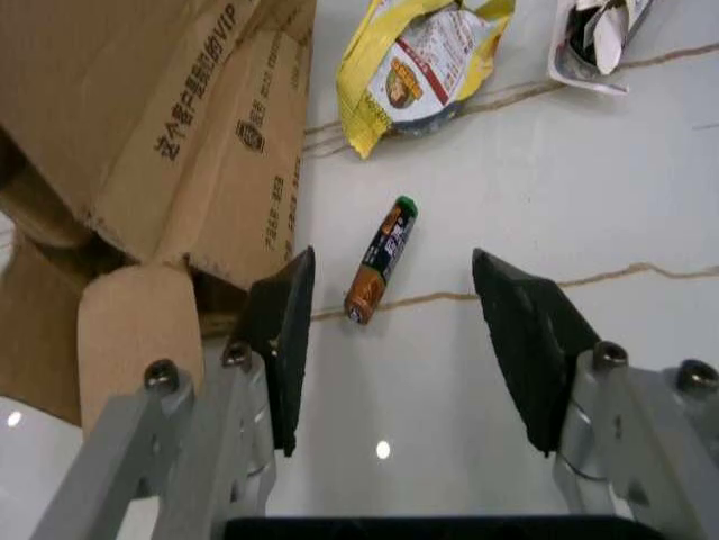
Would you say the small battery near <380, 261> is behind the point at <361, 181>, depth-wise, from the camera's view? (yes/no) No
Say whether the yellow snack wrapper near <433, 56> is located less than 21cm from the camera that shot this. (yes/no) Yes
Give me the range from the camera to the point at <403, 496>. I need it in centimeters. It's 9.8cm away.
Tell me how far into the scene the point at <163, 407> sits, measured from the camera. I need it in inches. Around 3.1in.
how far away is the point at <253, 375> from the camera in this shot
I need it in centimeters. I'd estimate 8.1cm.
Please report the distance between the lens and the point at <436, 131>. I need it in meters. 0.175m, roughly.
